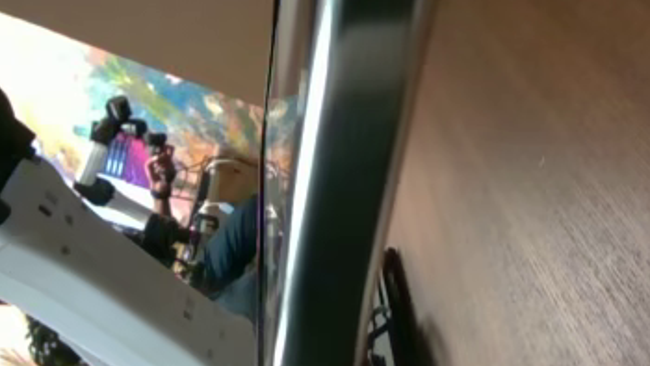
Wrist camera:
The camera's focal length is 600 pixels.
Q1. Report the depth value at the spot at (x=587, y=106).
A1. Its depth is about 0.390 meters.

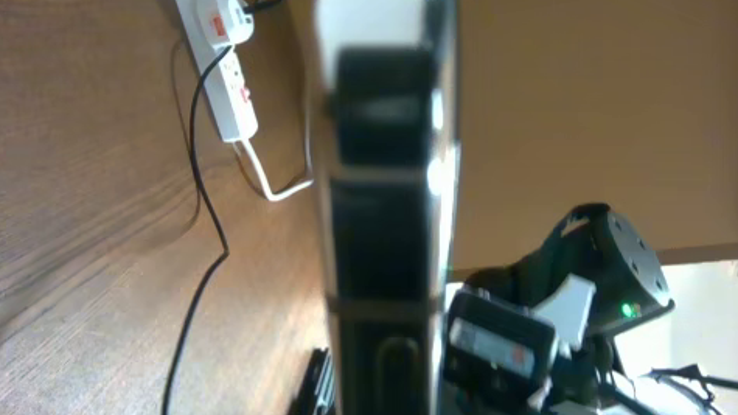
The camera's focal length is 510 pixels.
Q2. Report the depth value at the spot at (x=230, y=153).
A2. Its depth is about 0.601 meters.

